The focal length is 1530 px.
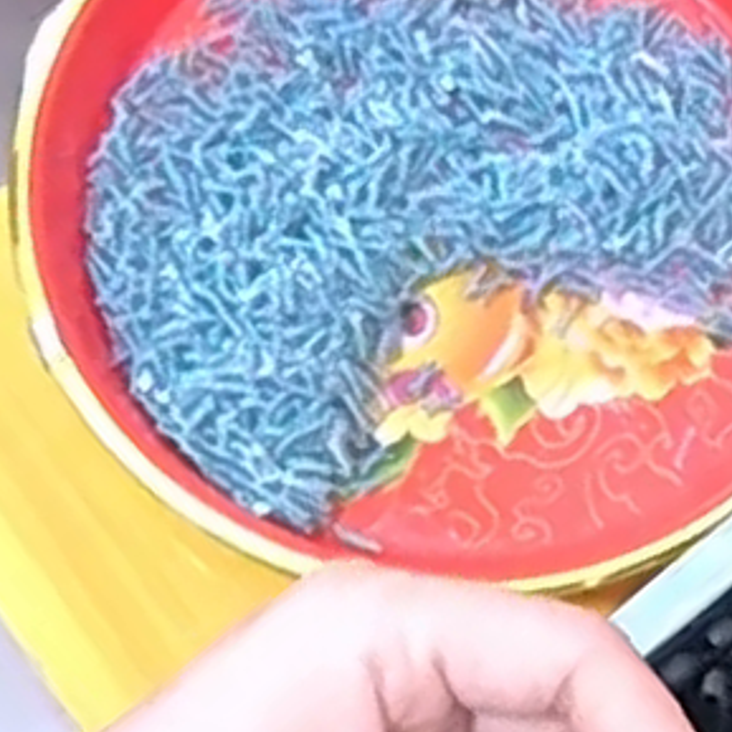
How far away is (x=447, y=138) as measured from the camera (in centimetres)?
41.6

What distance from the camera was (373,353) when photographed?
395 mm

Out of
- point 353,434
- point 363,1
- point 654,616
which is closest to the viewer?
point 654,616

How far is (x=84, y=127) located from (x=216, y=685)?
22.6 cm

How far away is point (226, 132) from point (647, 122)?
0.115m

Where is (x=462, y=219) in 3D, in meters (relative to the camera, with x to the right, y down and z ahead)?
(0.026, -0.039, 0.406)

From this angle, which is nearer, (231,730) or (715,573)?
(231,730)

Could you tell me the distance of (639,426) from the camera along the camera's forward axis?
0.395m

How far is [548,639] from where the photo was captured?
223mm

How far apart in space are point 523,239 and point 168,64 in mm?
110

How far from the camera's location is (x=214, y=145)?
41.1 centimetres

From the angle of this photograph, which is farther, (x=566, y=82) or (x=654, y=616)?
(x=566, y=82)

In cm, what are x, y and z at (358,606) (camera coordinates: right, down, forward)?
(-0.1, 3.6, 22.6)

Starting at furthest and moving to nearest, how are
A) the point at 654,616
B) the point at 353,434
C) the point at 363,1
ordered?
the point at 363,1 > the point at 353,434 > the point at 654,616

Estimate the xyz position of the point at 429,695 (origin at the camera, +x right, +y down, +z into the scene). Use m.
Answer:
(0.009, 0.049, 0.227)

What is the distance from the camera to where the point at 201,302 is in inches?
15.46

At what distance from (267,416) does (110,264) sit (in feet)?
0.203

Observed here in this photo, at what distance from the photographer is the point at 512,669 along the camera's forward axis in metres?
0.224

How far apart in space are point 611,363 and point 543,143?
6.4cm

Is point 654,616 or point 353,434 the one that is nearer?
point 654,616

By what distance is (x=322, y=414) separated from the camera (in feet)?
1.262

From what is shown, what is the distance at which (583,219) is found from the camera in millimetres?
405
